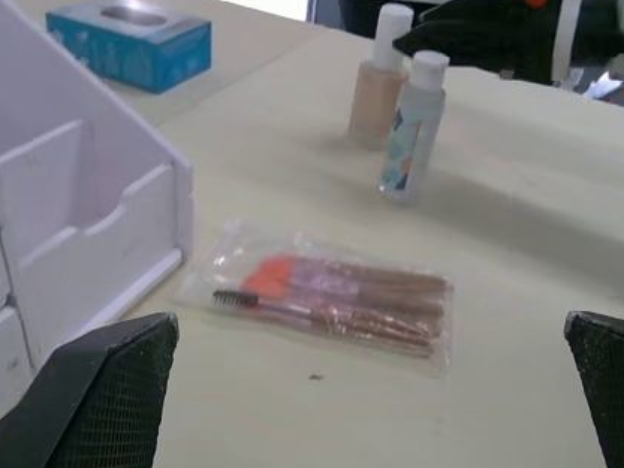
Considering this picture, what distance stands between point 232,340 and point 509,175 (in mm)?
278

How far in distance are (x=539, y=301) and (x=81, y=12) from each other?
17.79 inches

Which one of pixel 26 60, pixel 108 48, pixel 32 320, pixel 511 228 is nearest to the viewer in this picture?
pixel 32 320

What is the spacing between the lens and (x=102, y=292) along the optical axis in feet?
0.91

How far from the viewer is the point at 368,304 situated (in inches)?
12.80

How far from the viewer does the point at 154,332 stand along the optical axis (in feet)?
0.29

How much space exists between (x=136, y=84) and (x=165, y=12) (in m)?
0.08

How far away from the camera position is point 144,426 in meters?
0.08

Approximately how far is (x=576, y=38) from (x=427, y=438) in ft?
0.91

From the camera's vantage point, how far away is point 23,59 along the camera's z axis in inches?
12.08

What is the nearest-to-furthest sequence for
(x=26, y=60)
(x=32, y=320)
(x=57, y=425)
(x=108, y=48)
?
1. (x=57, y=425)
2. (x=32, y=320)
3. (x=26, y=60)
4. (x=108, y=48)

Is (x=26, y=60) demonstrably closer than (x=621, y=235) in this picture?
Yes

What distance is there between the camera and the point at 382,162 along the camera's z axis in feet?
1.52

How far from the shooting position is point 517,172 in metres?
0.47

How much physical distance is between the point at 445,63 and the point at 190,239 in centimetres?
19.0

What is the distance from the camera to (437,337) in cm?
31.0

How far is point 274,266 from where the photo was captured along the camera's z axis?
344 millimetres

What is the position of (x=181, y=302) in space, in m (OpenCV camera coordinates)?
(-0.071, 0.037, 0.315)

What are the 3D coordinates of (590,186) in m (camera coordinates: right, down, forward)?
(0.220, -0.038, 0.465)

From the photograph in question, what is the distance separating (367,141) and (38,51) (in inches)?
10.28

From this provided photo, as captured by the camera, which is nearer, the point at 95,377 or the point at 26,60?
the point at 95,377

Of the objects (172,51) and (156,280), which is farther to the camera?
(172,51)

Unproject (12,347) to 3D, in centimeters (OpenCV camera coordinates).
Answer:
(-11.6, 4.4, 22.5)
